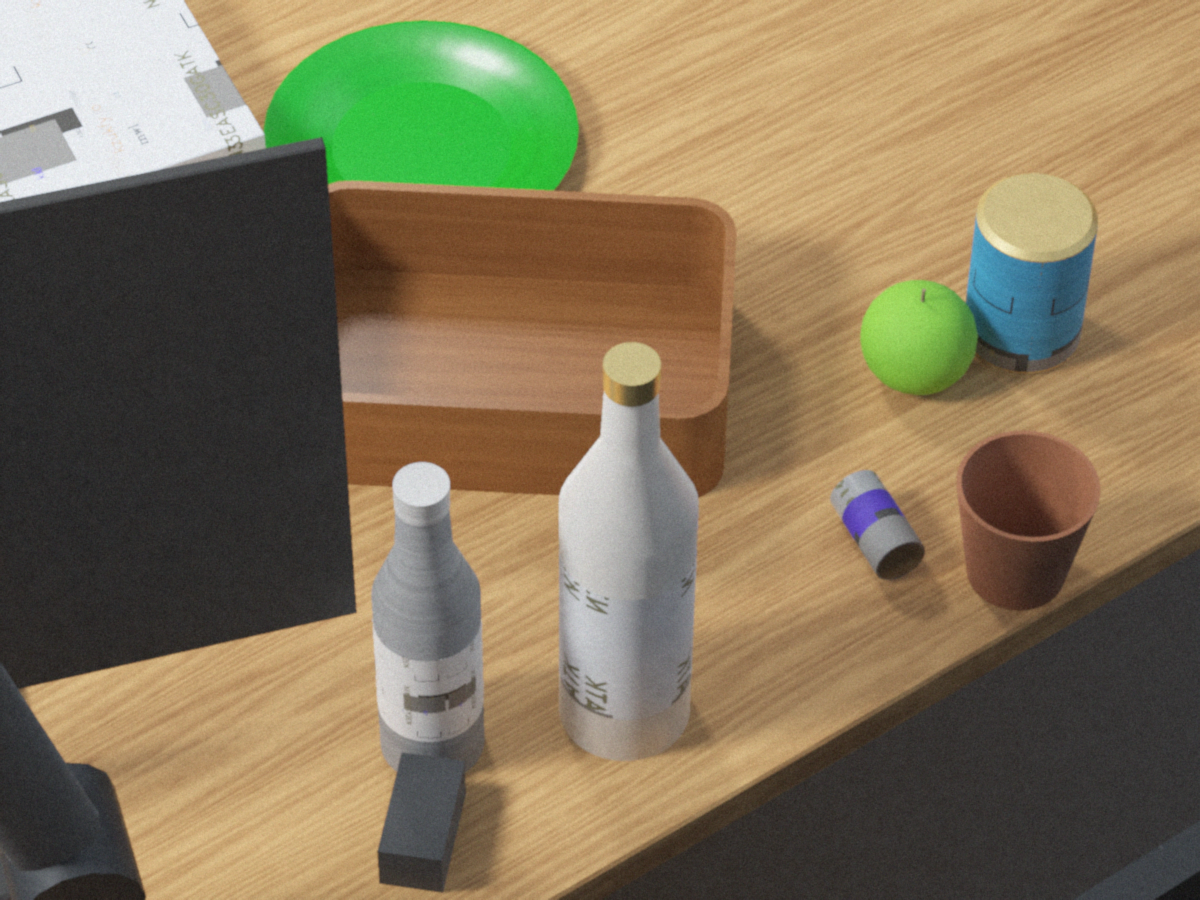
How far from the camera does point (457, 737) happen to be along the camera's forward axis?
215.1 cm

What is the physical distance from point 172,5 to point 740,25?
1.256ft

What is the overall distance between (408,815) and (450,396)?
33.6 cm

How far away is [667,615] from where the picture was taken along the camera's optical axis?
2095mm

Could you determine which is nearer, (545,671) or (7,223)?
(7,223)

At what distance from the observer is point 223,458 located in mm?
2014

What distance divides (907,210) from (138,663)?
597mm

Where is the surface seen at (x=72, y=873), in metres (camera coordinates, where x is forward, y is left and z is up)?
(1.938, 0.268, -0.215)

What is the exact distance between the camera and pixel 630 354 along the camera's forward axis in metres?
1.986

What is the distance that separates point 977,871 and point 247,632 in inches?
38.81

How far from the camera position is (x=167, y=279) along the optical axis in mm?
1900

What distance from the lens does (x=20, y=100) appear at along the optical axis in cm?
245.4

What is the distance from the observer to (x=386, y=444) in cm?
228.8

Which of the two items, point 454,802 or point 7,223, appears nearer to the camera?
point 7,223

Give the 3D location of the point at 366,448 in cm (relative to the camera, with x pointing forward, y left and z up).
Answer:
(229.2, 14.0, 0.1)

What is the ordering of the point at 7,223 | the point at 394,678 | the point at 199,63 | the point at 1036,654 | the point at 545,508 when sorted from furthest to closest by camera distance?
the point at 1036,654 > the point at 199,63 > the point at 545,508 > the point at 394,678 > the point at 7,223

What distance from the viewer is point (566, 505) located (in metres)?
2.059
